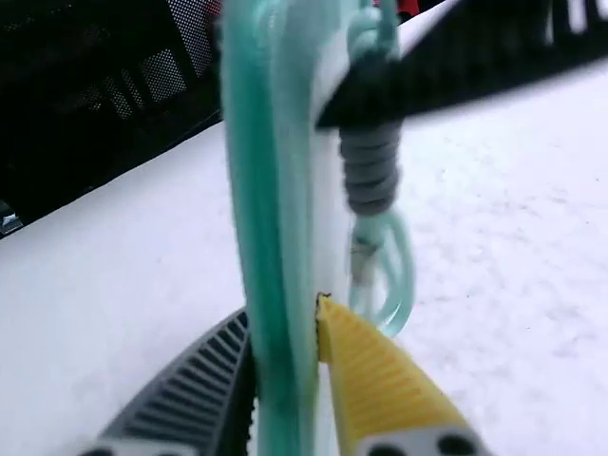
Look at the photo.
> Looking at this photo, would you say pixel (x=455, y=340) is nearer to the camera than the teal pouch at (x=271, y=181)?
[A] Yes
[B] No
B
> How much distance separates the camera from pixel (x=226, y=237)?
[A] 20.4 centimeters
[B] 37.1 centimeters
B
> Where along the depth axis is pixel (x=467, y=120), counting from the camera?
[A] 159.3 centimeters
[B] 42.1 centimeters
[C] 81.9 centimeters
B
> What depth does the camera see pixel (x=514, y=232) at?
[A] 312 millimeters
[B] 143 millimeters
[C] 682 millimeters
A
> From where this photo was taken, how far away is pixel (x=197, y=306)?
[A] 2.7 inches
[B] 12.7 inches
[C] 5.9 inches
B
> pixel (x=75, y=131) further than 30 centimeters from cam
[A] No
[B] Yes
B
